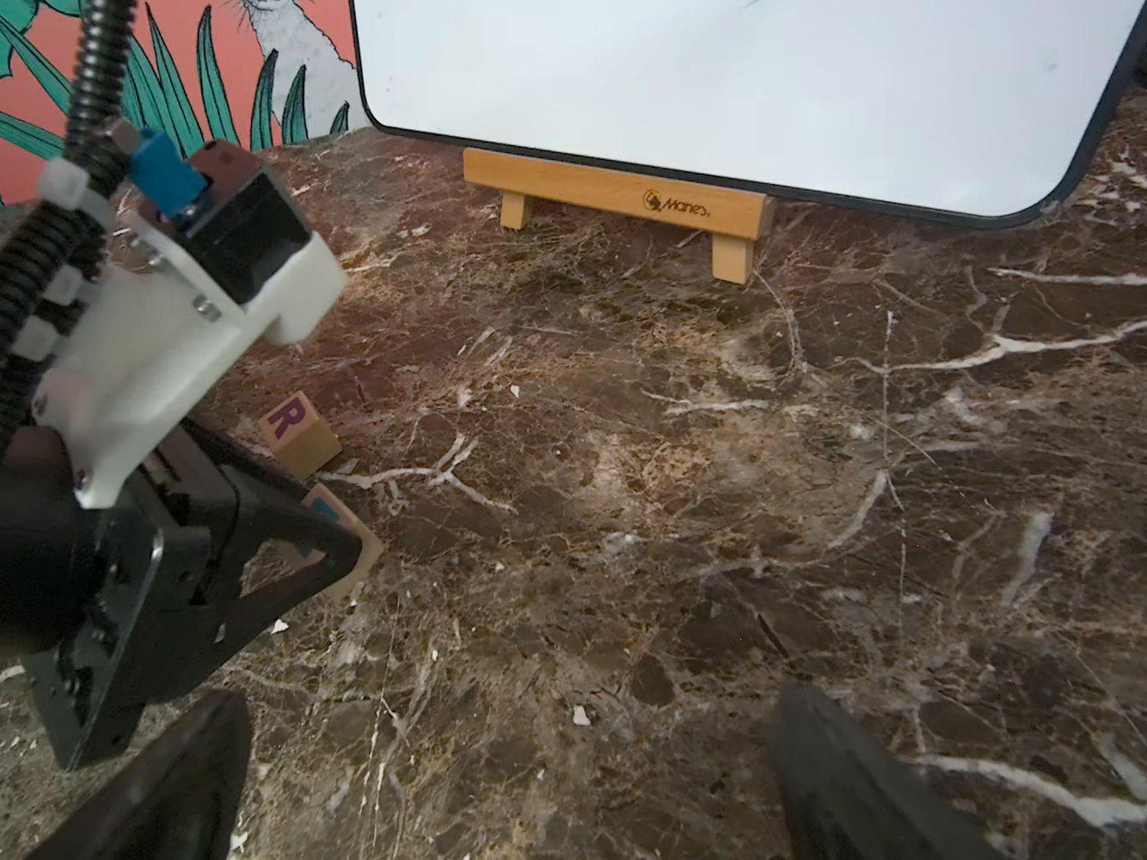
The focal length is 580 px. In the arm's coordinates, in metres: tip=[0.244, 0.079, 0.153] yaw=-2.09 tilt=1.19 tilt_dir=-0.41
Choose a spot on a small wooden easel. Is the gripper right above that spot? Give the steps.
Small wooden easel: pixel (724, 211)
Where the gripper would land: (608, 823)
Gap right in the image ≈ 0.089 m
Gap up in the image ≈ 0.231 m
Image right, in the arm's axes = (cos(yaw), sin(yaw)) = (cos(-2.09), sin(-2.09)) = (-0.496, -0.868)
Image up, in the arm's axes = (-sin(yaw), cos(yaw)) = (0.868, -0.496)
Move = gap right × image right + gap up × image up = 0.089 × (-0.496, -0.868) + 0.231 × (0.868, -0.496) = (0.156, -0.192) m
Target = tip + move = (0.244, 0.079) + (0.156, -0.192) = (0.400, -0.113) m
Length of the move = √(0.156² + (-0.192)²) = 0.247 m
Lined up (within 0.02 m)? 0.247 ≥ 0.02, so no
